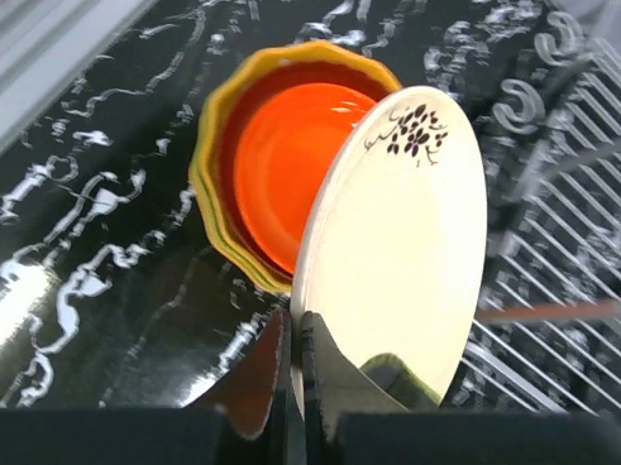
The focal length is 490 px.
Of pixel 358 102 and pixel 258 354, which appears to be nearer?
pixel 258 354

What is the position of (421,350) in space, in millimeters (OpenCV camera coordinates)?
(53, 57, 235)

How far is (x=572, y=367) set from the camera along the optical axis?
1.699 feet

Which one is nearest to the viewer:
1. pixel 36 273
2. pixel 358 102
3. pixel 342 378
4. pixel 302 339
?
pixel 342 378

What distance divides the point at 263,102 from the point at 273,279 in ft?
0.413

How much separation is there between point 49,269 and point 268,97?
196 mm

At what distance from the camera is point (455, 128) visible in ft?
0.716

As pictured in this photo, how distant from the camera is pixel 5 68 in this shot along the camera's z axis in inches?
13.95

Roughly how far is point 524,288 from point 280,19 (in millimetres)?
356

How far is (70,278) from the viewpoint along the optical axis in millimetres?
346

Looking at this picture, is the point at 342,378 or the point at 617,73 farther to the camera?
the point at 617,73

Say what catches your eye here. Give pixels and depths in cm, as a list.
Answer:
- cream plate (395, 252): 21.8 cm

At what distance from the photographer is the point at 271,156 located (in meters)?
0.354

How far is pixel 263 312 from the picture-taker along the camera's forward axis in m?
0.397

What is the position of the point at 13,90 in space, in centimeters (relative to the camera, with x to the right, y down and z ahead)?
(-21.2, -10.1, 35.2)

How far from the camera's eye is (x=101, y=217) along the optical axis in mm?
360

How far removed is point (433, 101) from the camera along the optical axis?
0.197 meters

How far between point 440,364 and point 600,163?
1.510ft
